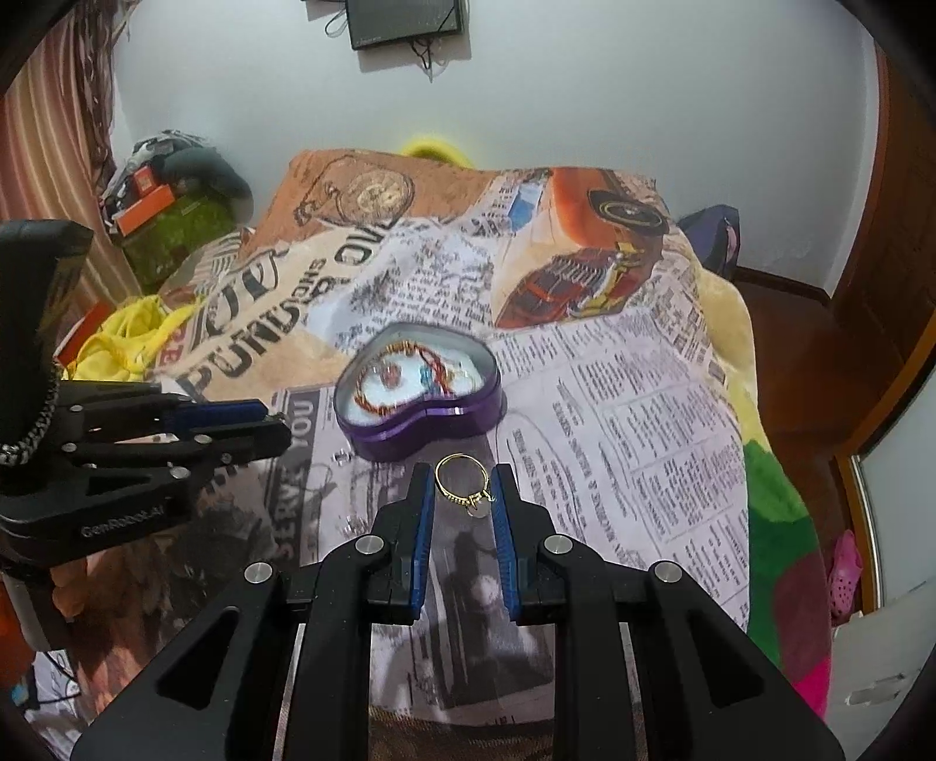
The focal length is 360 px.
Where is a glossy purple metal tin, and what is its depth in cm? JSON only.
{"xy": [424, 421], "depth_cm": 20.0}
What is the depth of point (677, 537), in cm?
14.8
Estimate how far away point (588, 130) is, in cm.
98.7
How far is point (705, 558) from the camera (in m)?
0.136
